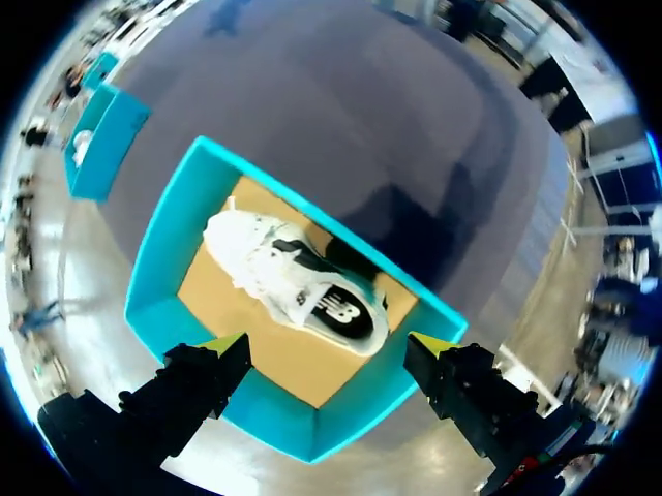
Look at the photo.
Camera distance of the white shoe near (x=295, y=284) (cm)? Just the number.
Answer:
22.7
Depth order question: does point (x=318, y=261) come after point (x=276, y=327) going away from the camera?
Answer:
no
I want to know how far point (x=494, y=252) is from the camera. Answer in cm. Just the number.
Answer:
32.0
